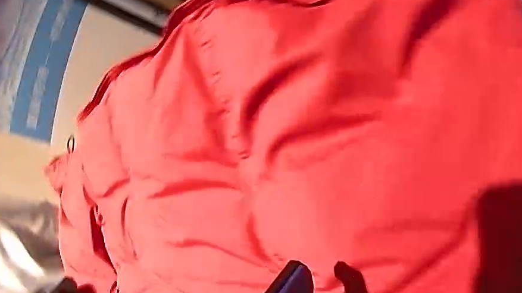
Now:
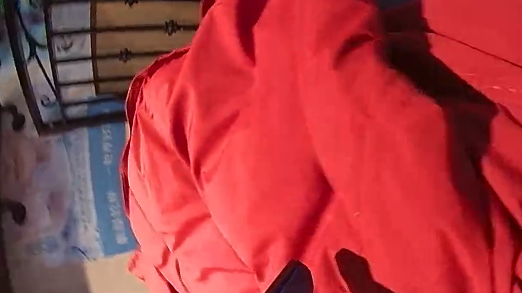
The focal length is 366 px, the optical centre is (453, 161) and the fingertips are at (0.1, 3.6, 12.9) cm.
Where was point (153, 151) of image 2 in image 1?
[186, 84]
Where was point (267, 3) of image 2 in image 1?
[440, 25]
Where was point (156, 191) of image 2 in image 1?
[169, 128]
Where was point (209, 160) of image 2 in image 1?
[305, 144]
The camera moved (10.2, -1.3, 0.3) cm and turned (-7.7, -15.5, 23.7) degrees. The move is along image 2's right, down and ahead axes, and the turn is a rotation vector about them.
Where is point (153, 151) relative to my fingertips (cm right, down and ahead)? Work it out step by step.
Same point in image 1: (186, 84)
Lens distortion: too large to triangulate
Depth ≈ 19.3 cm
Right of the camera ≈ -21.2 cm
Down from the camera ≈ -0.7 cm
Offset = (right, down, depth) - fingertips = (-21.2, -0.7, 19.3) - (0.1, 3.6, 12.9) = (-21.3, -4.3, 6.4) cm
Between the fingers? no
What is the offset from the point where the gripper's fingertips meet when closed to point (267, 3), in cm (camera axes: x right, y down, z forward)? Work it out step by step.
Same point in image 1: (440, 25)
Lens distortion: too large to triangulate
Depth ≈ 16.9 cm
Right of the camera ≈ -10.3 cm
Down from the camera ≈ -8.7 cm
Offset = (right, down, depth) - fingertips = (-10.3, -8.7, 16.9) - (0.1, 3.6, 12.9) = (-10.4, -12.3, 4.0) cm
Between the fingers? no
